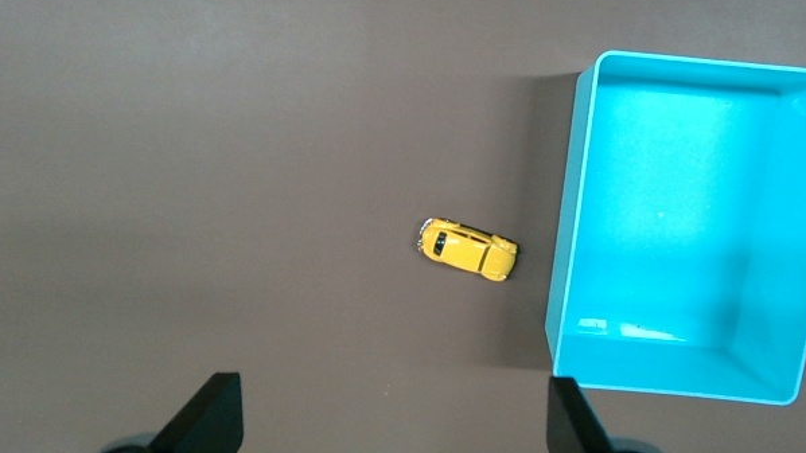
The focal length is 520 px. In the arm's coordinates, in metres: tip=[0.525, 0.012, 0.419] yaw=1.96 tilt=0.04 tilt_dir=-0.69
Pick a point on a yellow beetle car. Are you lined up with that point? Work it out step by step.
Yellow beetle car: at (450, 242)
Spot straight below the gripper: (434, 199)
Offset right in the picture: about 0.017 m
Offset up in the picture: about -0.043 m
Picture right, in the arm's axes = (cos(yaw), sin(yaw)) = (cos(1.96), sin(1.96)) = (-0.379, 0.925)
Picture up, in the arm's axes = (-sin(yaw), cos(yaw)) = (-0.925, -0.379)
Move = offset right * picture right + offset up * picture up = 0.017 * (-0.379, 0.925) + (-0.043) * (-0.925, -0.379) = (0.033, 0.032) m
New position = tip + move = (0.525, 0.012) + (0.033, 0.032) = (0.558, 0.044) m
Distance to move = sqrt(0.033^2 + 0.032^2) = 0.046 m
Lined up (within 0.02 m)? 0.046 >= 0.02, so no
